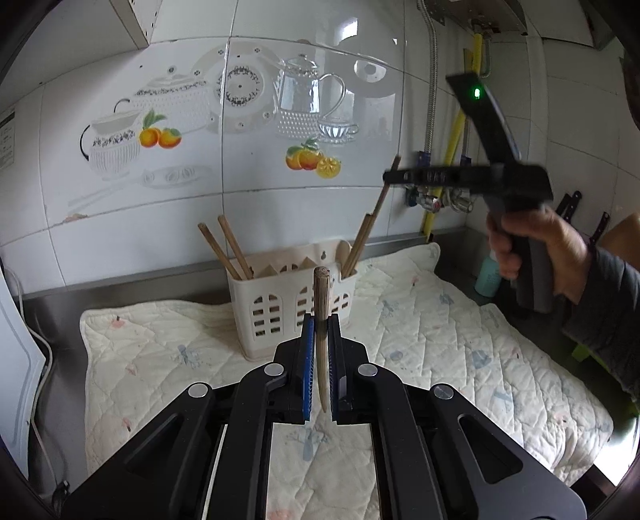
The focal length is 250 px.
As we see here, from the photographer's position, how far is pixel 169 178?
0.957ft

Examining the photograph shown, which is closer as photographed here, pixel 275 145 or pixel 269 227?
pixel 275 145

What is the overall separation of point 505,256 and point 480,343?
28.5cm

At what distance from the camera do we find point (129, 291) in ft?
0.99

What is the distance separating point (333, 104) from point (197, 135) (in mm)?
221

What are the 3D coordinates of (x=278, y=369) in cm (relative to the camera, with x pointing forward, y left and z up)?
(7.9, 1.5, -3.8)

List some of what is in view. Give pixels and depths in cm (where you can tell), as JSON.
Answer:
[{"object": "brown wooden chopstick", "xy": [367, 229], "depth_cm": 27.5}, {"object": "quilted cloth", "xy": [440, 340], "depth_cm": 39.0}, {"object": "steel counter", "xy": [60, 384]}, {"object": "cream slotted plastic holder", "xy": [292, 316], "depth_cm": 33.5}]

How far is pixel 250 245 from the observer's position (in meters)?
0.40

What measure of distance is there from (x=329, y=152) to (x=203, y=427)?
1.338ft

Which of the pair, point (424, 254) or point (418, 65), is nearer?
point (418, 65)

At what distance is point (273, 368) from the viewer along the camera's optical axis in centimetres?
7.9

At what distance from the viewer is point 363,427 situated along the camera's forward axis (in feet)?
0.82

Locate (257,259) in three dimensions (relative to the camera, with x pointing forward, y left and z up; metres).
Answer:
(0.341, 0.092, -0.001)

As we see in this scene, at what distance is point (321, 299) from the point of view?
0.12 m

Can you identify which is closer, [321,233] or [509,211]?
[509,211]

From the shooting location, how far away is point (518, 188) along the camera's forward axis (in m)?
0.13

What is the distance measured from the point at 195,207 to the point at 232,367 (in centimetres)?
24.3

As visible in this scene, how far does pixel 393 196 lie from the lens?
49.0 cm
